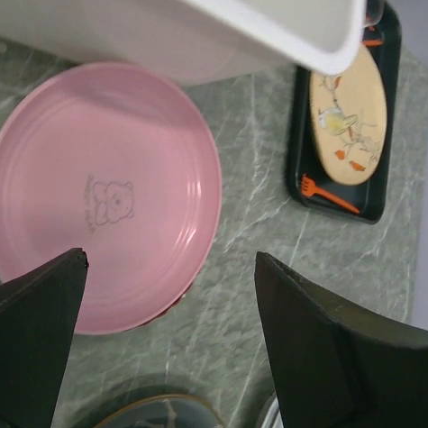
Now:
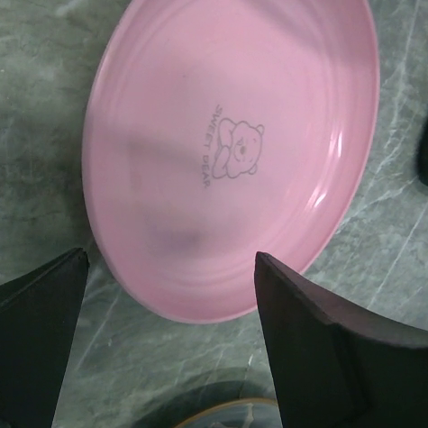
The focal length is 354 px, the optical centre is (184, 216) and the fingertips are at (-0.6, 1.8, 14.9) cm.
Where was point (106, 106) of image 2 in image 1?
out of view
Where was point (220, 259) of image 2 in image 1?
[119, 284]
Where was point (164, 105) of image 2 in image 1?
[45, 182]
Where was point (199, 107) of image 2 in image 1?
[74, 178]
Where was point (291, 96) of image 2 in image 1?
[149, 158]
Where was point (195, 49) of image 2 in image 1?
[63, 141]
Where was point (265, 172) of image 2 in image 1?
[141, 214]
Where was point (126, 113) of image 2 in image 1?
[16, 194]
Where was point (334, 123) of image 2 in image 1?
[190, 171]
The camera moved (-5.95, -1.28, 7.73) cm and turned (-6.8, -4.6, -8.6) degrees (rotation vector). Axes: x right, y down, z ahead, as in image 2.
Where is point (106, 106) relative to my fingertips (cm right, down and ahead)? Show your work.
Same point in image 1: out of view, so can't triangulate
Depth: about 13.8 cm
Right of the camera = (x - centre x) * depth / focal length = (106 - 184) * 13.8 / 354 = -3.0 cm
Down from the camera = (y - centre y) * depth / focal length = (106 - 216) * 13.8 / 354 = -4.3 cm
Offset = (right, down, depth) - fingertips = (-3.0, -4.3, 13.8) - (-0.6, 1.8, 14.9) = (-2.4, -6.1, -1.1) cm
Would the fingertips close on that exact spot? no
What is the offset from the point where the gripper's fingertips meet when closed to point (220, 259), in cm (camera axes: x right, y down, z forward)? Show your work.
Same point in image 1: (119, 284)
Lens distortion: small
Corrected for the turn = (119, 284) rotated by (6.8, 4.6, 8.6) degrees = (143, 233)
Disparity in x = 143 - 220 = -77 px
Pixels from centre = 143 - 184 = -41 px
Depth = (focal length * move right - pixels from centre * move ahead) / disparity = (354 * (-5.95) - (-41) * 7.73) / (-77) = (-2106.3 - (-316.93)) / (-77) = -1789.37 / (-77) = 23.2 cm
Right of the camera = (x - centre x) * depth / focal length = (220 - 184) * 23.2 / 354 = 2.4 cm
Down from the camera = (y - centre y) * depth / focal length = (259 - 216) * 23.2 / 354 = 2.8 cm
Offset = (right, down, depth) - fingertips = (2.4, 2.8, 23.2) - (-0.6, 1.8, 14.9) = (3.0, 1.0, 8.3) cm
Would the fingertips close on that exact spot? no
